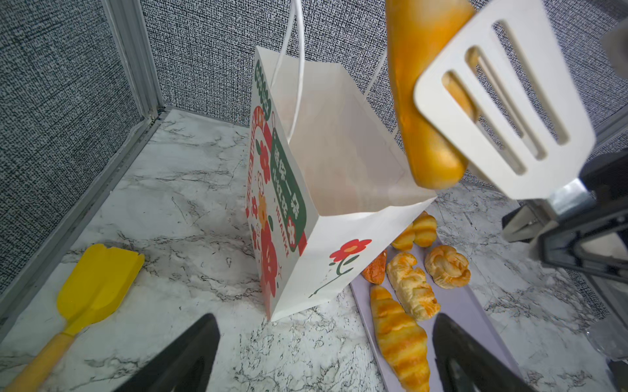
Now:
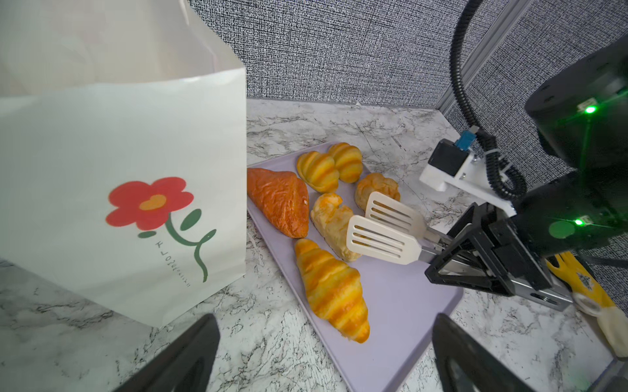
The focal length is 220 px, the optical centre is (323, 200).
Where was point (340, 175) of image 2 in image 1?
[415, 239]
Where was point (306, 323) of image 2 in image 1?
[372, 362]
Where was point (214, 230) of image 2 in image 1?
[351, 268]
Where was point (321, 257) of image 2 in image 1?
[396, 308]
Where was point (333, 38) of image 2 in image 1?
hidden
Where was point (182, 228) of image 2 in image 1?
[343, 264]
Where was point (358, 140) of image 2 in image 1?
[432, 209]
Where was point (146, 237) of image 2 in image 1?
[330, 265]
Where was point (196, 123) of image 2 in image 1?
[400, 218]
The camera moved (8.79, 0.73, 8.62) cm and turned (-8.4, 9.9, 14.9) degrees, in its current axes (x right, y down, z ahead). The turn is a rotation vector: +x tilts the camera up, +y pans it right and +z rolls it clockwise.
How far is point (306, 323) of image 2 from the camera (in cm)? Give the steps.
In image 1: (372, 362)
Lens distortion: small, but non-square pixels can throw off triangulation
Depth ≈ 29.5 cm
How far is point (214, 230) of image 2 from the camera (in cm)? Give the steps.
In image 1: (351, 268)
Lens distortion: small
Corrected for the turn = (351, 268) rotated by (8.4, -9.9, -14.9) degrees = (325, 229)
Shift in x = 325 − 214 = 111 px
Pixels from centre = 325 − 323 = 2 px
Depth = (focal length × move right − pixels from centre × move ahead) ÷ shift = (220 × 8.79 − 2 × 8.62) ÷ 111 = (1933.8 − 17.24) ÷ 111 = 1916.56 ÷ 111 = 17.3 cm
